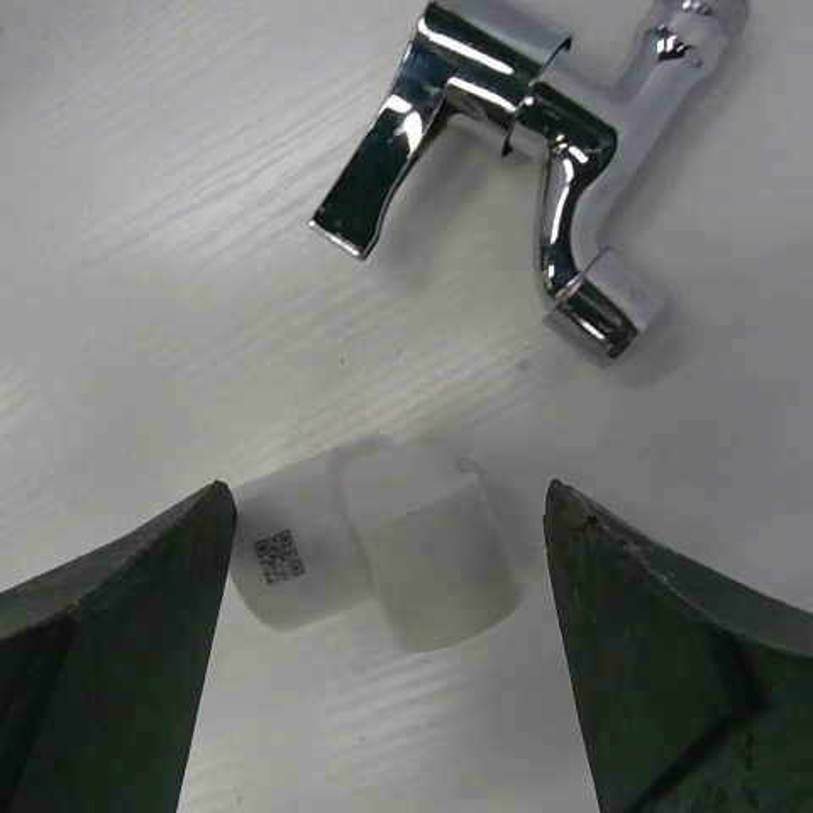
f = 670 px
If a sideways scanning beam hits the QR code at (276, 551) after the silver faucet at (486, 66), is it travelling toward the left or right? Answer: left
If the photo were read like a map with north at the top, which of the QR code at (276, 551) or the silver faucet at (486, 66) would be further north? Answer: the silver faucet
If a sheet were pulled sideways across the picture so it covered the silver faucet at (486, 66) before the QR code at (276, 551), which side would it come from, left or right? Answer: right
